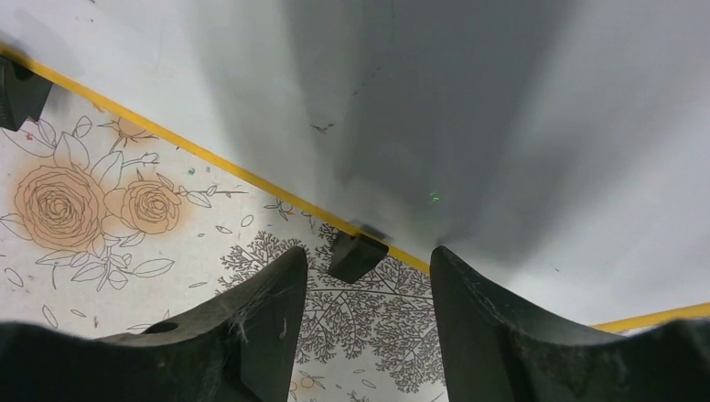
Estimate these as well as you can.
[INFO] camera depth of pixel (x=23, y=83) (mm): 145
[INFO] estimated depth of pixel (x=264, y=165) (mm): 147
[INFO] pixel (x=179, y=64) depth estimate (mm): 121
[INFO] camera-nearest of pixel (x=59, y=224) and pixel (x=442, y=291): pixel (x=442, y=291)
[INFO] pixel (x=442, y=291) to pixel (x=36, y=219) straight line (mm): 189
[INFO] pixel (x=36, y=219) depth (mm): 188
[INFO] depth at pixel (x=149, y=33) (mm): 115
